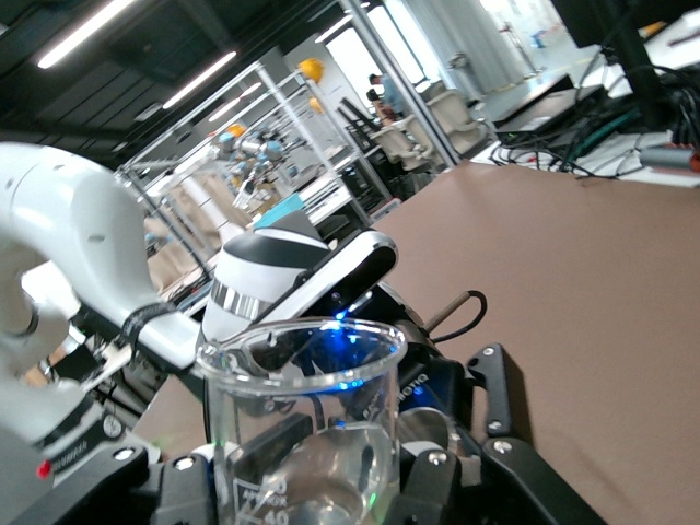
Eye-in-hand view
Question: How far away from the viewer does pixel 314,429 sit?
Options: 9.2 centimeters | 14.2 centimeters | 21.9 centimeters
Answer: 9.2 centimeters

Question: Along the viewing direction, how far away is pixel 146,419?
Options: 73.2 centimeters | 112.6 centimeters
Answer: 112.6 centimeters

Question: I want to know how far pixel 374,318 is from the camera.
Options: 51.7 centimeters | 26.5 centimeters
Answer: 26.5 centimeters

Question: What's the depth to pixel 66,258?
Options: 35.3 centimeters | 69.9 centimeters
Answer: 35.3 centimeters

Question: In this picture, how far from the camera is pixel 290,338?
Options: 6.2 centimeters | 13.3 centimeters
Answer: 13.3 centimeters

